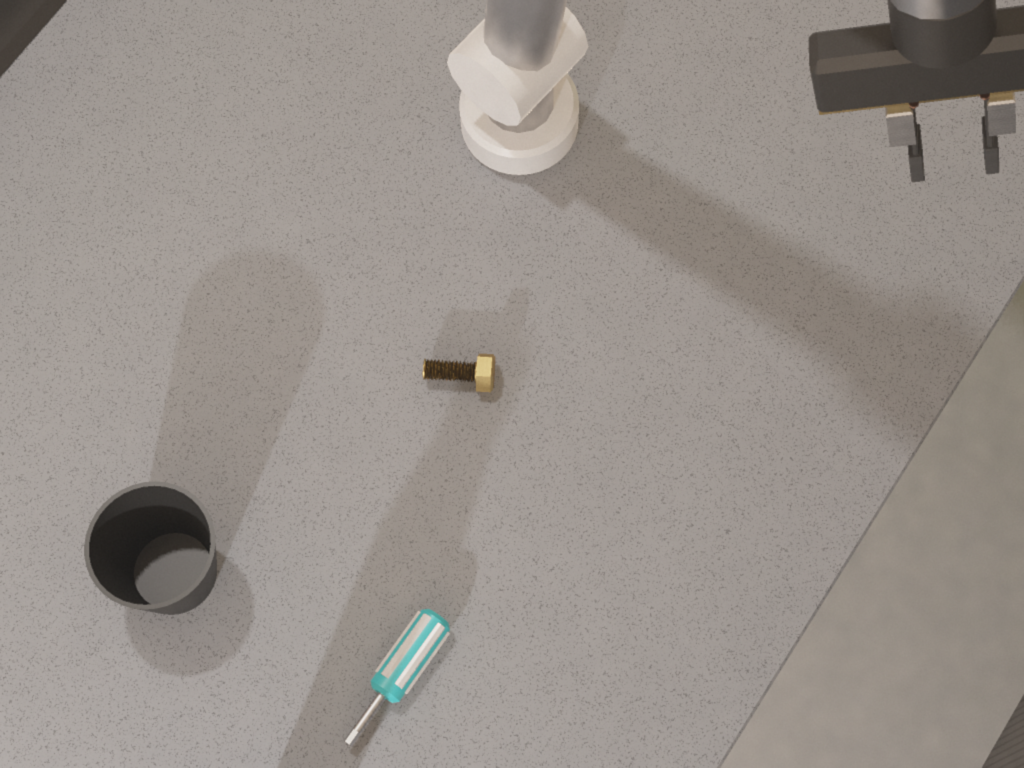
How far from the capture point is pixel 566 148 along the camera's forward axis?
1265 mm

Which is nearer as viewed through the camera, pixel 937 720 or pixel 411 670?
pixel 411 670

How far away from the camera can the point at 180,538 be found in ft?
3.867

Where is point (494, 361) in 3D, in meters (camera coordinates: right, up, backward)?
(-0.012, 0.016, -1.202)

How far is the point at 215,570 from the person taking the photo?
3.763ft

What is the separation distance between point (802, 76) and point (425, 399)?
0.382m

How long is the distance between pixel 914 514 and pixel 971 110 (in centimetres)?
88.6

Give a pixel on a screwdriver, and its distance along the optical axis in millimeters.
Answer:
(404, 664), 1126 millimeters

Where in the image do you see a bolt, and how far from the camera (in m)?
[463, 371], 1.202 m

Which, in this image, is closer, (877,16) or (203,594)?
(203,594)

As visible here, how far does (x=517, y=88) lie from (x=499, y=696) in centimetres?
41.0

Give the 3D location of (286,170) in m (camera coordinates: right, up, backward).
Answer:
(-0.169, 0.160, -1.277)

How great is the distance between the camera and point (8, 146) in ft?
4.224

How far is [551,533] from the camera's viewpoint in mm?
1179

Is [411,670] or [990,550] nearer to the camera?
[411,670]

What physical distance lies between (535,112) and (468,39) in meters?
0.081

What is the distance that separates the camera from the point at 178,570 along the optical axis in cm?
117.1

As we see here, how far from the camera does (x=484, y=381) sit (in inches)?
47.07

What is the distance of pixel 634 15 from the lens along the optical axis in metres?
1.316
